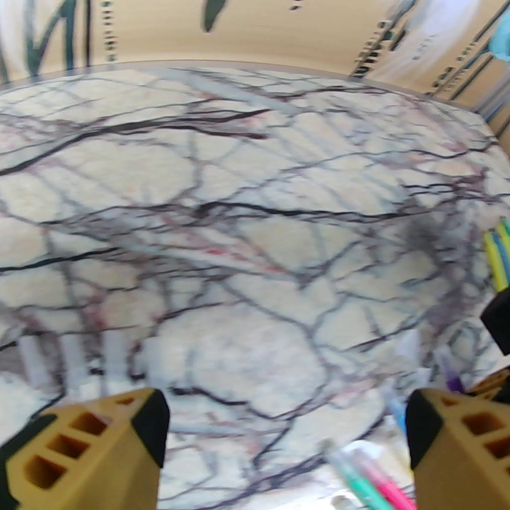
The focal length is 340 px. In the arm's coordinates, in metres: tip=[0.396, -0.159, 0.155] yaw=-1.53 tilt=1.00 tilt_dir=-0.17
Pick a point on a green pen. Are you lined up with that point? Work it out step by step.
Green pen: at (354, 480)
Where the gripper would land if lowered vertically: (207, 402)
Error right in the image ≈ 0.113 m
Error up in the image ≈ -0.070 m
Image right, in the arm's axes = (cos(yaw), sin(yaw)) = (cos(-1.53), sin(-1.53)) = (0.041, -0.999)
Image up, in the arm's axes = (-sin(yaw), cos(yaw)) = (0.999, 0.041)
Move = error right * image right + error up * image up = 0.113 * (0.041, -0.999) + (-0.070) * (0.999, 0.041) = (-0.065, -0.116) m
Goal = tip + move = (0.396, -0.159) + (-0.065, -0.116) = (0.331, -0.275) m
Length of the move = sqrt((-0.065)^2 + (-0.116)^2) = 0.133 m
Lined up (within 0.02 m)? 0.133 >= 0.02, so no
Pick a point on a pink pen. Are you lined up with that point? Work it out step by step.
Pink pen: at (394, 494)
Where the gripper would land if lowered vertically: (207, 402)
Error right in the image ≈ 0.153 m
Error up in the image ≈ -0.093 m
Image right, in the arm's axes = (cos(yaw), sin(yaw)) = (cos(-1.53), sin(-1.53)) = (0.041, -0.999)
Image up, in the arm's axes = (-sin(yaw), cos(yaw)) = (0.999, 0.041)
Move = error right * image right + error up * image up = 0.153 * (0.041, -0.999) + (-0.093) * (0.999, 0.041) = (-0.087, -0.157) m
Goal = tip + move = (0.396, -0.159) + (-0.087, -0.157) = (0.309, -0.316) m
Length of the move = sqrt((-0.087)^2 + (-0.157)^2) = 0.179 m
Lined up (within 0.02 m)? 0.179 >= 0.02, so no
